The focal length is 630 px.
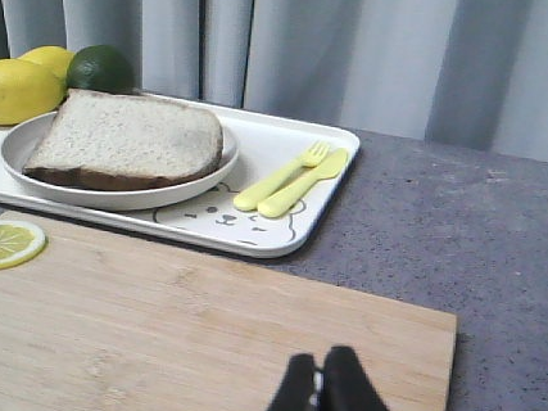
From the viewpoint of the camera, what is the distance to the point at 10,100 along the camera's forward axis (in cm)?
62.3

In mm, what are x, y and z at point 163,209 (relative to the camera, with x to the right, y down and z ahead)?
(-89, 4, 518)

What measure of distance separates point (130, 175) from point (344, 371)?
0.41 metres

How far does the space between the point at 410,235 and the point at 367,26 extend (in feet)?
1.03

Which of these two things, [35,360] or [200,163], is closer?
[35,360]

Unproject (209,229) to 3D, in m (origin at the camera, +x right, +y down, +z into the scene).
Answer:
(-0.050, 0.019, 0.494)

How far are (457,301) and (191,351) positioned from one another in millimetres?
191

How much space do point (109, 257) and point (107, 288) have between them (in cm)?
3.5

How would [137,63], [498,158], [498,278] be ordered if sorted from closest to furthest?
[498,278]
[498,158]
[137,63]

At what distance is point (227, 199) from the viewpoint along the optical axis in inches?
21.25

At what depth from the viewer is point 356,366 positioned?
0.10m

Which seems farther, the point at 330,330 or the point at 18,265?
the point at 18,265

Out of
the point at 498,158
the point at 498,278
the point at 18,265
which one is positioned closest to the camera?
the point at 18,265

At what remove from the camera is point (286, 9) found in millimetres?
698

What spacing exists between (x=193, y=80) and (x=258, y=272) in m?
0.41

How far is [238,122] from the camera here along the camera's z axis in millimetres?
696

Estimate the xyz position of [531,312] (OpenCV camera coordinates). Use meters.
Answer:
(0.176, 0.073, 0.421)

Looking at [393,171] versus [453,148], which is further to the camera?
[453,148]

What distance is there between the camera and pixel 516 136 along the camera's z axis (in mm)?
724

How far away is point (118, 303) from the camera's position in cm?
38.2

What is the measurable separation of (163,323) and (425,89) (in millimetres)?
447

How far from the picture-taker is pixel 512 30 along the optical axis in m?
0.68

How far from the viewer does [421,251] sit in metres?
0.49
